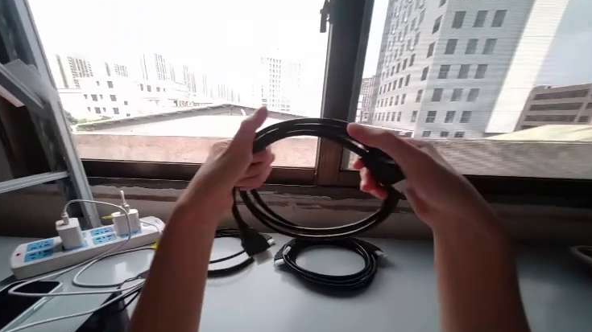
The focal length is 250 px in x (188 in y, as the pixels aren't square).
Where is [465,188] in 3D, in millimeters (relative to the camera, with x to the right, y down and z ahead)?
(106, 20, 167)

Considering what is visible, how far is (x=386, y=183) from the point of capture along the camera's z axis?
192 mm

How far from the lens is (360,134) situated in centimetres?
17.4

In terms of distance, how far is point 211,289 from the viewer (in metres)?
0.389

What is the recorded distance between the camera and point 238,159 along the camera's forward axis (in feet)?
0.651

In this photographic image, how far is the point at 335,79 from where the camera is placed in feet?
1.625

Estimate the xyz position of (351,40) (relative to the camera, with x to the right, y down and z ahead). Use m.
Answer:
(0.094, -0.288, 0.475)

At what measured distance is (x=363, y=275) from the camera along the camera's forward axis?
37.5 cm

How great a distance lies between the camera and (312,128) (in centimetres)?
20.3

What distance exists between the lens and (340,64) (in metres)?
0.489

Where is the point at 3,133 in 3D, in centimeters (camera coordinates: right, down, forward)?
(-68.3, -10.2, 55.1)

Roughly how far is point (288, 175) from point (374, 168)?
1.237 feet

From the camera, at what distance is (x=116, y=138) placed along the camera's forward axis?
7.173 ft
